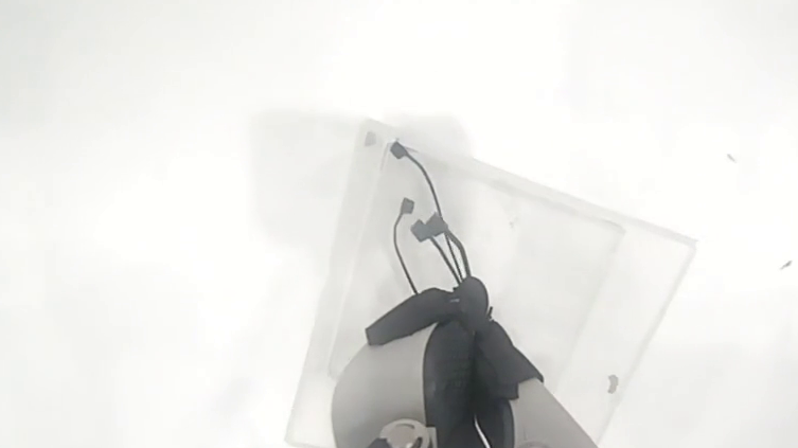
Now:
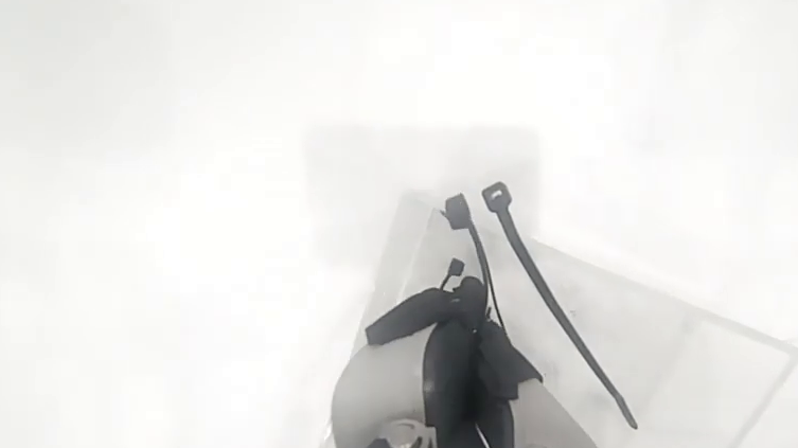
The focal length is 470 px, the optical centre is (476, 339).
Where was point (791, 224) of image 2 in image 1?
[687, 137]
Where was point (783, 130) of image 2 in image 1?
[677, 54]
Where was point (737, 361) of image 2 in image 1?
[650, 262]
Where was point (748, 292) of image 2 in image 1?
[656, 200]
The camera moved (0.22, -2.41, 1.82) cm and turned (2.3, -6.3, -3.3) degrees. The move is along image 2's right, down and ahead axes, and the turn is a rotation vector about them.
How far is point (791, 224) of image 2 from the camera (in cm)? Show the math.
In image 1: (687, 137)
Lens distortion: small
Without the rotation = (687, 137) rotated by (-2.3, 6.3, 3.3) degrees = (760, 162)
Disparity in y = 162 - 224 = -62 px
Pixels from centre = 162 - 339 = -177 px
Depth = (focal length * move down - pixels from centre * move ahead) / disparity = (470 * (-2.41) - (-177) * 1.82) / (-62) = (-1132.7 - (-322.14)) / (-62) = -810.56 / (-62) = 13.1 cm
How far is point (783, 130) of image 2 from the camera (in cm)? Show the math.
In image 1: (677, 54)
Lens distortion: small
Without the rotation = (677, 54) rotated by (-2.3, 6.3, 3.3) degrees = (752, 78)
Disparity in y = 78 - 130 = -52 px
Pixels from centre = 78 - 339 = -261 px
Depth = (focal length * move down - pixels from centre * move ahead) / disparity = (470 * (-2.41) - (-261) * 1.82) / (-52) = (-1132.7 - (-475.02)) / (-52) = -657.68 / (-52) = 12.6 cm
